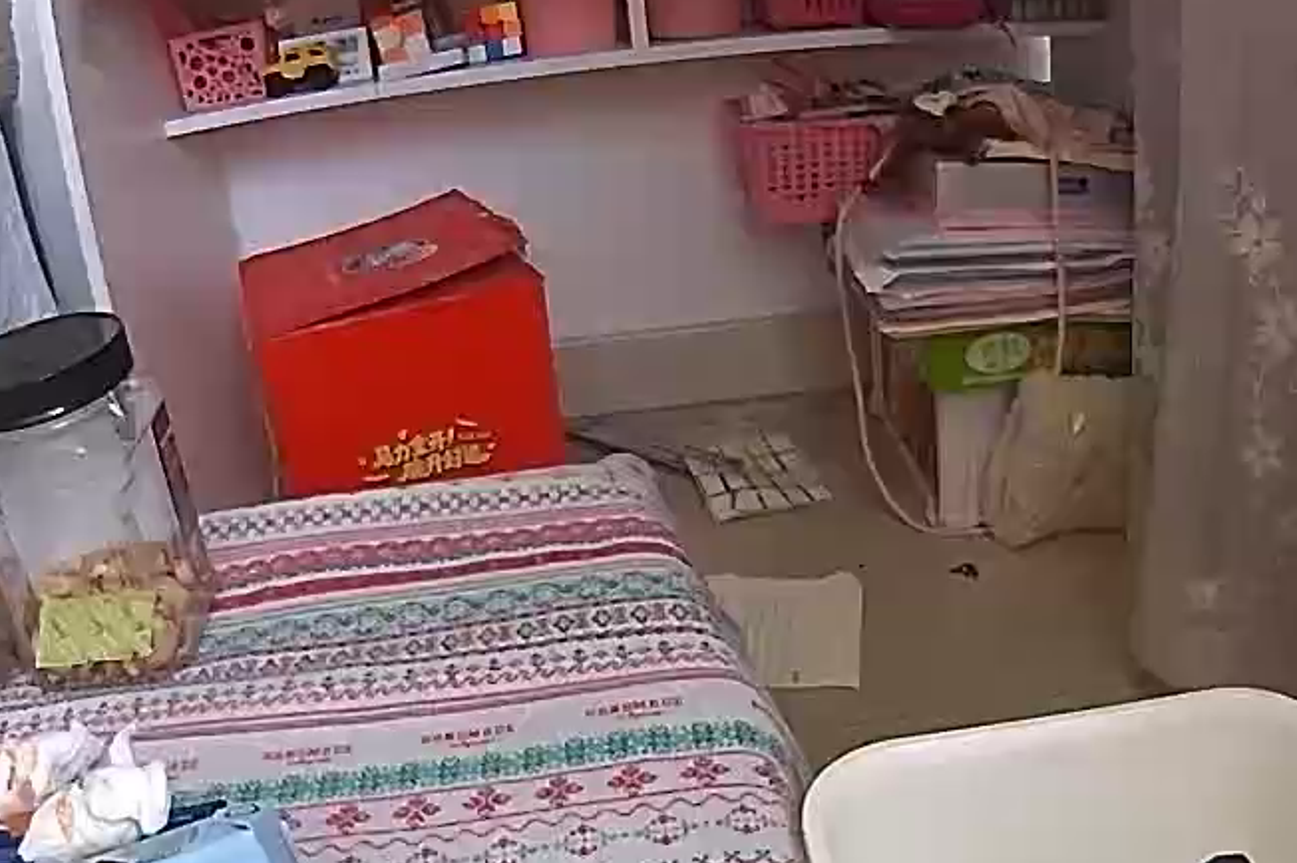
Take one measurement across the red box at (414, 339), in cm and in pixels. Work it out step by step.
Physical span ≈ 25.1 cm
Opposite edges: (256, 362), (547, 321)
Span in pixels = √((547 - 256)² + (362 - 321)²) = 294 px
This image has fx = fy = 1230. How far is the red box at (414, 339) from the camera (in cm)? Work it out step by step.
Depth = focal length × physical span / span in pixels = 1230 × 25.1 / 294 = 105.0 cm
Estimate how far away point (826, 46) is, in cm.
113.6
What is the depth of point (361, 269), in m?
1.10
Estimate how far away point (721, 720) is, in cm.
50.7
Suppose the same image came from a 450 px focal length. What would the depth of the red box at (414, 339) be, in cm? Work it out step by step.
Depth = focal length × physical span / span in pixels = 450 × 25.1 / 294 = 38.4 cm
